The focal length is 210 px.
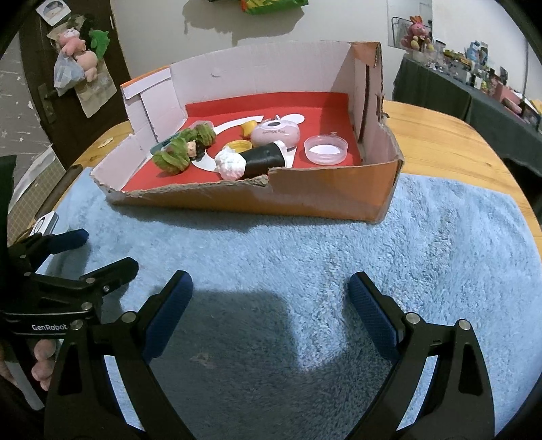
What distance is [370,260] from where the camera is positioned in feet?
0.409

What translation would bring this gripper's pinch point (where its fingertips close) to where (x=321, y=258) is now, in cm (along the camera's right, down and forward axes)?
(3.2, -1.0, 0.2)

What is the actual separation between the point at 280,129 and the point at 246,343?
7.25 inches

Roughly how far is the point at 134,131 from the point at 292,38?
1.244 metres

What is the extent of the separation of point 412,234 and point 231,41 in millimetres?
1463

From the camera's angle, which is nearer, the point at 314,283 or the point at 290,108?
the point at 314,283

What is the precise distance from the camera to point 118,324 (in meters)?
0.059

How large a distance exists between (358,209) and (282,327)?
8.8 centimetres

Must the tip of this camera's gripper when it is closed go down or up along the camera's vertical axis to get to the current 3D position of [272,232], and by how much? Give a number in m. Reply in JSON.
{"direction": "up", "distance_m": 0.026}

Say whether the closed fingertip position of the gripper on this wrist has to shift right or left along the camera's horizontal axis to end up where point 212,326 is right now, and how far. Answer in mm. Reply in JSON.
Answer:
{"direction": "left", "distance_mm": 35}

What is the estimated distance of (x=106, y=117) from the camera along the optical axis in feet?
3.419

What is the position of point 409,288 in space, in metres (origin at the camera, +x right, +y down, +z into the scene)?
(0.089, 0.045, 0.106)

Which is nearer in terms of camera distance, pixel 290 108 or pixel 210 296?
pixel 210 296

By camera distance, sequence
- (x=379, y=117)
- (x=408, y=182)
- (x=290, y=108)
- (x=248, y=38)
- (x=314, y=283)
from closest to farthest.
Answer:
1. (x=314, y=283)
2. (x=379, y=117)
3. (x=408, y=182)
4. (x=290, y=108)
5. (x=248, y=38)

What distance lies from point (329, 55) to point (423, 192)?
0.680ft

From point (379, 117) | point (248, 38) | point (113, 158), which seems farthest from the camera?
point (248, 38)

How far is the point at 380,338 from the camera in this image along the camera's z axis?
0.069 meters

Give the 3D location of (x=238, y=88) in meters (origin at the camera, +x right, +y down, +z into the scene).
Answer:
(-0.046, -0.194, 0.270)

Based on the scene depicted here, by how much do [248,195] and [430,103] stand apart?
1.058 metres

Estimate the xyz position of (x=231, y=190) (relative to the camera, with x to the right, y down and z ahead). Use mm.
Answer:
(-21, -15, 114)

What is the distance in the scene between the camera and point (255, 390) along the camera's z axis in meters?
0.082

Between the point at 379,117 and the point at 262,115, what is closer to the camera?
the point at 379,117

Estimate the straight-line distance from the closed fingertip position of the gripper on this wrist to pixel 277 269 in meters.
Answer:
0.006

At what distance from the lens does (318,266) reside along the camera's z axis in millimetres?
128

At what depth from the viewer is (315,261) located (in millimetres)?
130

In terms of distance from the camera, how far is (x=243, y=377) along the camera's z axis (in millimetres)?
88

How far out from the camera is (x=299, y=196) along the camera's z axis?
0.402ft
